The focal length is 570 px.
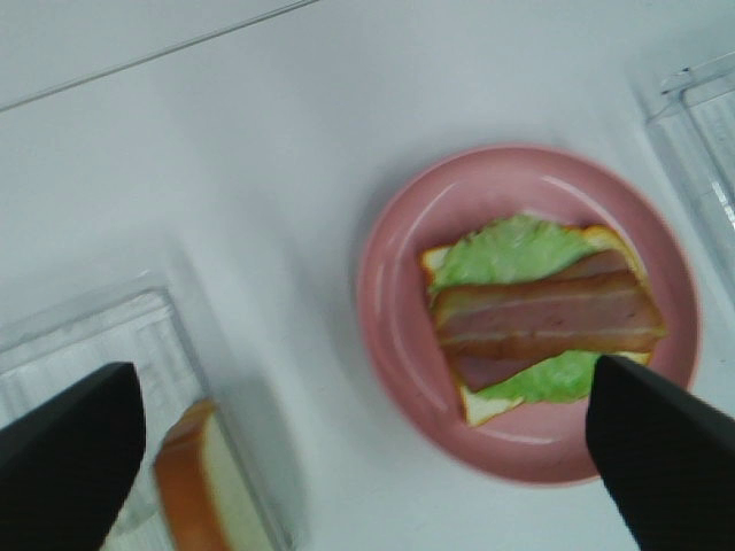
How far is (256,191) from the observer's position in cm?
37.3

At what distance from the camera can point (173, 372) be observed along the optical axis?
354 millimetres

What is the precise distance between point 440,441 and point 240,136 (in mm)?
231

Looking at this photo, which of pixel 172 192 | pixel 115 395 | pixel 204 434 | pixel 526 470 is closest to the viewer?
pixel 115 395

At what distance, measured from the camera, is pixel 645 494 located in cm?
10.1

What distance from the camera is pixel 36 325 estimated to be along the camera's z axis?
35.3 centimetres

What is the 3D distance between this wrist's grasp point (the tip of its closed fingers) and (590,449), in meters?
0.049

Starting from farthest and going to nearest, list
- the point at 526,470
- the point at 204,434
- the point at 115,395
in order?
the point at 526,470 → the point at 204,434 → the point at 115,395

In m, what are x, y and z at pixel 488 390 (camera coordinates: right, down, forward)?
(0.072, 0.082, 0.331)

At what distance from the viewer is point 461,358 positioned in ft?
1.087

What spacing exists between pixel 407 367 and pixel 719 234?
230mm

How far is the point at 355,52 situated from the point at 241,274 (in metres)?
0.170

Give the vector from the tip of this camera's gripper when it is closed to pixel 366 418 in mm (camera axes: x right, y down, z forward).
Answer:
(1, 74, 237)

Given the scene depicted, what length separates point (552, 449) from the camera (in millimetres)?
349

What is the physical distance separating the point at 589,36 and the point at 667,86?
65mm

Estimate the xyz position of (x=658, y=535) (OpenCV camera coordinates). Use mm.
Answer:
(50, 49, 98)

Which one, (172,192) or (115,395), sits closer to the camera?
(115,395)

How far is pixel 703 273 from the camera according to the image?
0.381 metres

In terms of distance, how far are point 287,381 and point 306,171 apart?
0.137 m

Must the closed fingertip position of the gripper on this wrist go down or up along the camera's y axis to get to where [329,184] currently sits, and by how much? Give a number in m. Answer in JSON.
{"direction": "up", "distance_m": 0.076}

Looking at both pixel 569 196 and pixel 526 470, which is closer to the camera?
pixel 526 470

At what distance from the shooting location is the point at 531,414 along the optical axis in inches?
13.96

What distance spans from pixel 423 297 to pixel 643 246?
14.3 cm

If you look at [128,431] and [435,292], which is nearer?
[128,431]

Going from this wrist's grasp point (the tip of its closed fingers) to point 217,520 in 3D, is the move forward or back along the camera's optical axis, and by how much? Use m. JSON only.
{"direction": "forward", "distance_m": 0.099}

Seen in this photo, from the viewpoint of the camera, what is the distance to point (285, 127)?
379 millimetres

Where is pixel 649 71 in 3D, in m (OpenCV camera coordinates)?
(0.199, -0.125, 0.401)
